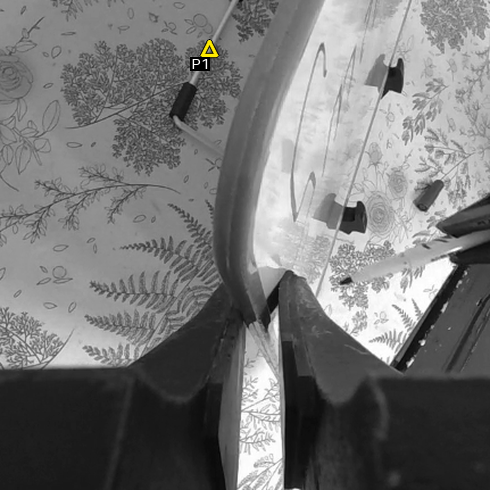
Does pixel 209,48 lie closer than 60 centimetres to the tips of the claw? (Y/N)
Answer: Y
